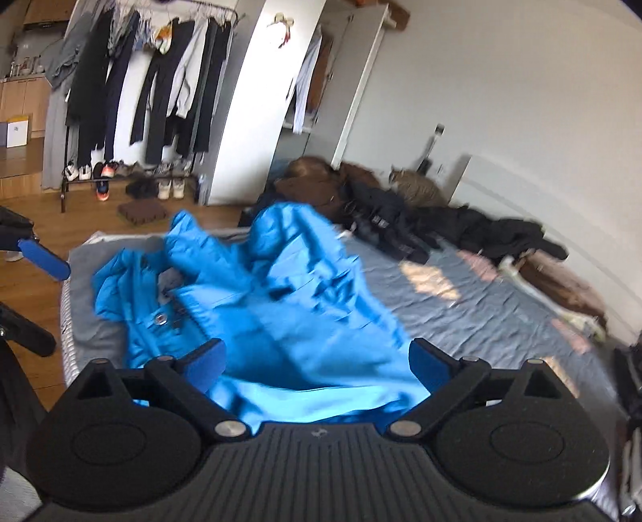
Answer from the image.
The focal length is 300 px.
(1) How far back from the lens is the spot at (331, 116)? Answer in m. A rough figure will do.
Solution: Looks like 2.03 metres.
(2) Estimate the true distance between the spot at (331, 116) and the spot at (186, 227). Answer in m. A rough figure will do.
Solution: Roughly 1.93 metres.
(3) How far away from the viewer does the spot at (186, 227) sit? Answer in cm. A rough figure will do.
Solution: The camera is 47 centimetres from the spot at (186, 227).
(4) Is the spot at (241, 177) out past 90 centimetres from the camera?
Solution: yes
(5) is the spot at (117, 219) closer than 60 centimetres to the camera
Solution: no
